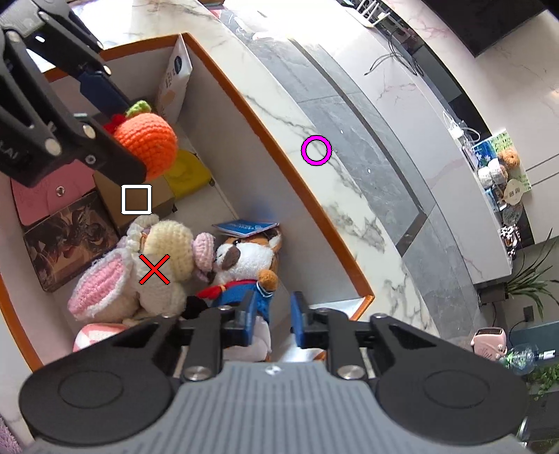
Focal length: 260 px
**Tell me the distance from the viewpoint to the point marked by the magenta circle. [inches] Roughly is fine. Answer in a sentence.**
The distance from the camera to the point marked by the magenta circle is 15 inches.

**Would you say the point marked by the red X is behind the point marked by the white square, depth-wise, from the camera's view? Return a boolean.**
false

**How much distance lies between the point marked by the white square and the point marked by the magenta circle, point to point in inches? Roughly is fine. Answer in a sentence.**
The point marked by the white square and the point marked by the magenta circle are 11 inches apart.

